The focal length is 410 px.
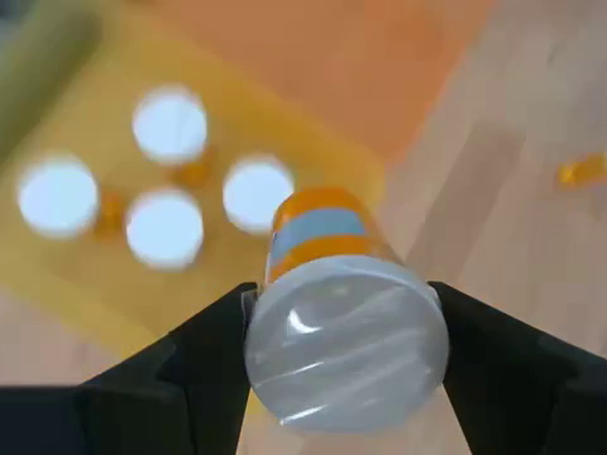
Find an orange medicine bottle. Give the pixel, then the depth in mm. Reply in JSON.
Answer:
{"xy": [323, 234], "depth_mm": 102}

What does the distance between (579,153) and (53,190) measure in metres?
0.42

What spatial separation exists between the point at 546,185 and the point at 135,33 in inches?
13.95

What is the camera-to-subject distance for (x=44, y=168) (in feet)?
0.79

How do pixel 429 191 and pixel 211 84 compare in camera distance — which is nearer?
pixel 211 84

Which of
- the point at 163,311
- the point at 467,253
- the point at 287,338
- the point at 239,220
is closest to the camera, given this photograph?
the point at 287,338

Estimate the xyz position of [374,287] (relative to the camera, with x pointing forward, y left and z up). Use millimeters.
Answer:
(84, -15, -12)

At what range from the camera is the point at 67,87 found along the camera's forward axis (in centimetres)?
31.2

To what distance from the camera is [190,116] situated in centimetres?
25.7

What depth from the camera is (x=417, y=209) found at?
1.112ft

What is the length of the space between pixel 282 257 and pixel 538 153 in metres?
0.34

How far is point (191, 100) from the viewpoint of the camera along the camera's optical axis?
0.848 ft

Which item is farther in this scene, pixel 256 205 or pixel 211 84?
pixel 211 84

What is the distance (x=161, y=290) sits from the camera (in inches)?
11.93

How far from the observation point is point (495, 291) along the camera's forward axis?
337 millimetres

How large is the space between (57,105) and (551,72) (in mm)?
425

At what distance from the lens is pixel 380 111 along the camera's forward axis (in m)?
0.35

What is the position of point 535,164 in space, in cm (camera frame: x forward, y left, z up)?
(35.9, -20.5, 5.5)
